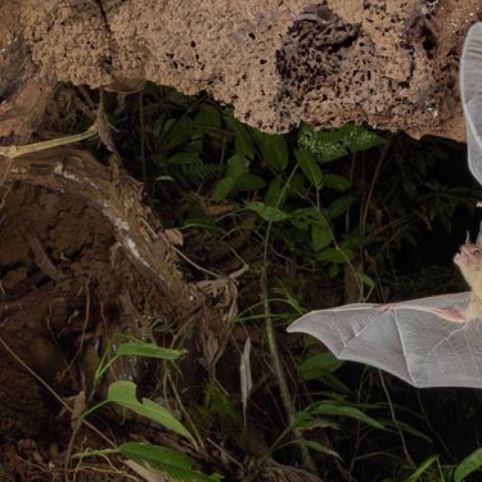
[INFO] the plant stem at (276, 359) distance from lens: 1044 mm
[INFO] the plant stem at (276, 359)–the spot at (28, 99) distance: 365 mm
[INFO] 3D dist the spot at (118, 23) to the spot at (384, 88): 139 mm
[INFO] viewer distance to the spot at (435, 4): 674 mm
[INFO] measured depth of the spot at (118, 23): 704 mm
